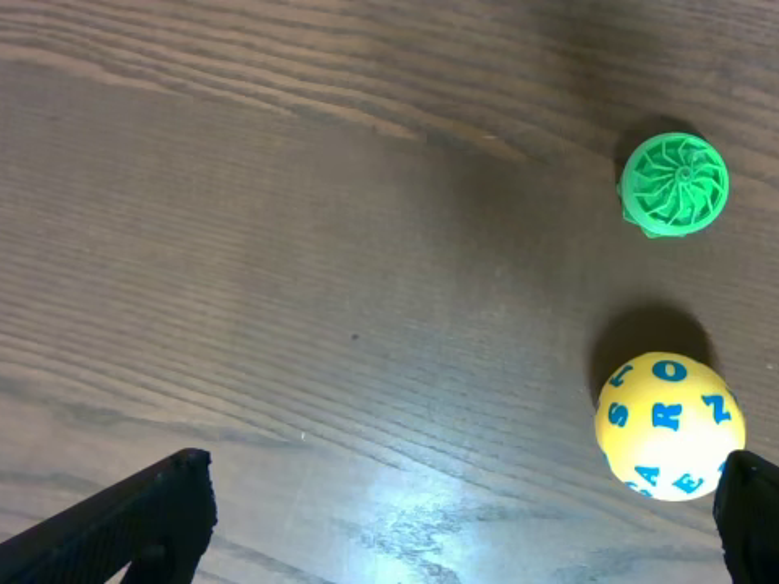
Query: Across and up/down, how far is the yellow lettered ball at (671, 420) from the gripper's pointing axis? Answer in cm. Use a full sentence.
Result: In the gripper's frame, pointing the fingers straight at the yellow lettered ball at (671, 420) calls for a shift of 9 centimetres right and 7 centimetres down.
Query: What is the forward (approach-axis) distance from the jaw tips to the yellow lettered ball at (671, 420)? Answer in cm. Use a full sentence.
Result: The fingertips would draw even with the yellow lettered ball at (671, 420) after a forward move of 10 centimetres.
